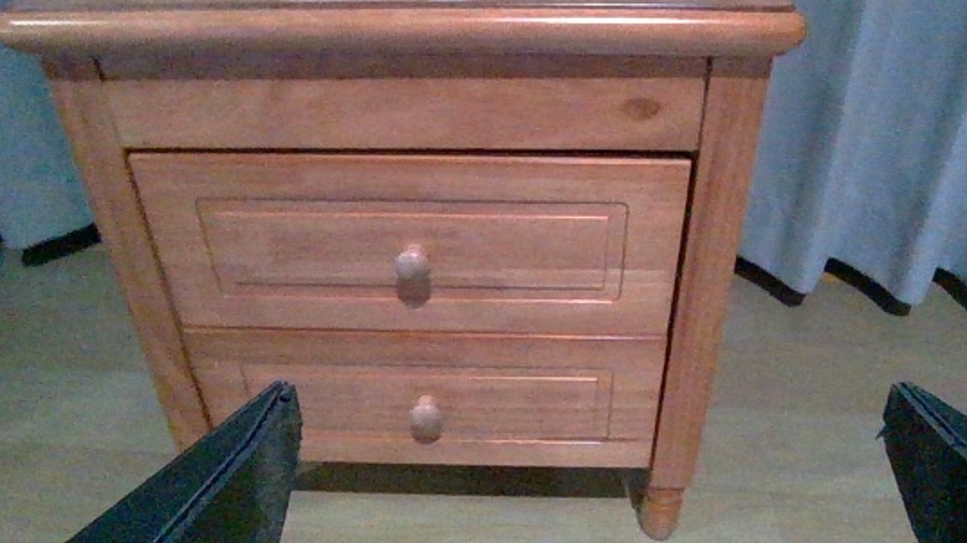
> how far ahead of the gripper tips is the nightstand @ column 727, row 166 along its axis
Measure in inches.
Roughly 14.0 inches ahead of the tips.
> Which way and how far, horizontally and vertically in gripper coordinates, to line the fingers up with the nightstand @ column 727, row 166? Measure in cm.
You'd move 12.0 centimeters right and 11.8 centimeters down.
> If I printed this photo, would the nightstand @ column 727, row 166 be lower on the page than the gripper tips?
No.
